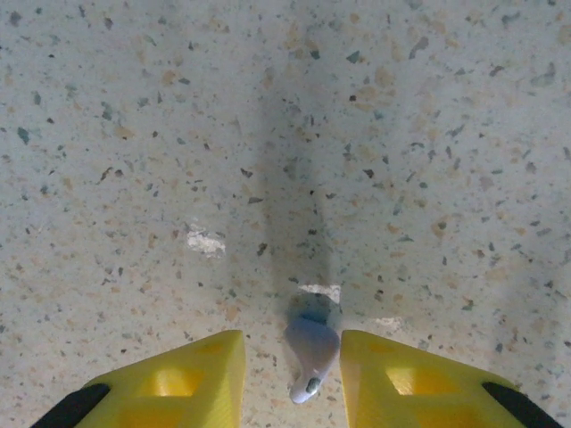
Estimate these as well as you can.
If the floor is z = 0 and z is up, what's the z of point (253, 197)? about 0.0 cm
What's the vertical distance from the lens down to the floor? about 8.7 cm
